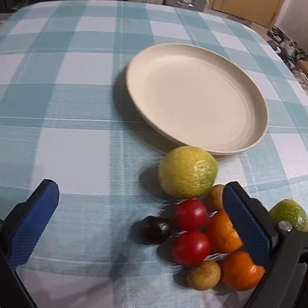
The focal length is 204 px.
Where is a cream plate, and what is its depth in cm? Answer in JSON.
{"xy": [196, 99], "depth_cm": 30.4}
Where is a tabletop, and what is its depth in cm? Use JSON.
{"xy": [53, 102], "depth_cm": 27.0}
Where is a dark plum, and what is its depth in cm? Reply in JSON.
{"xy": [156, 230], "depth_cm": 16.9}
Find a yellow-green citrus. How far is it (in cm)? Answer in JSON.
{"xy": [187, 172], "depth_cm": 18.1}
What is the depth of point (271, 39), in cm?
195.3
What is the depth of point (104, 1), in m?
0.53
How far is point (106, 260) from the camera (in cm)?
16.3
